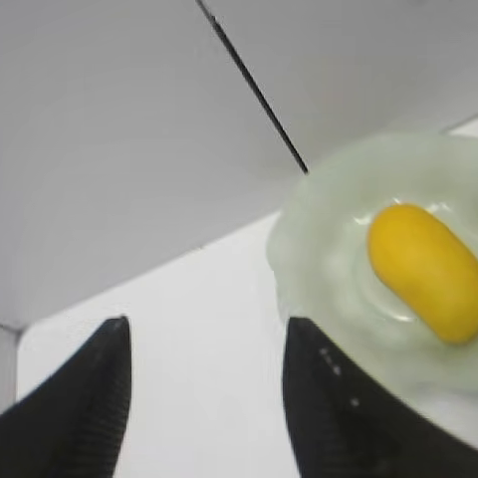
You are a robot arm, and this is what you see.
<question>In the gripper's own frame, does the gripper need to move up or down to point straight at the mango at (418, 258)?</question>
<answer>down</answer>
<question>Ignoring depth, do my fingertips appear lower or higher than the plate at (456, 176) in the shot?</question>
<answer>lower</answer>
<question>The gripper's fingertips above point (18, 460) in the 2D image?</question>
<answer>yes</answer>
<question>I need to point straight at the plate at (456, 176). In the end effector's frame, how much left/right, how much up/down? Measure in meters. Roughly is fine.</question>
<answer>0.21 meters to the right and 0.03 meters down</answer>
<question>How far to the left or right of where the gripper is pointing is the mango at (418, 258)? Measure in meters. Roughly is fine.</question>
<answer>0.16 meters to the right</answer>
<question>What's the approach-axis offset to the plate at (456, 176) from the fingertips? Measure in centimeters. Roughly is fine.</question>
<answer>approx. 29 centimeters</answer>
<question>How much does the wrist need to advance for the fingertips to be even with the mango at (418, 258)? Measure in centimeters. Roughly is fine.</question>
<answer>approx. 23 centimeters</answer>
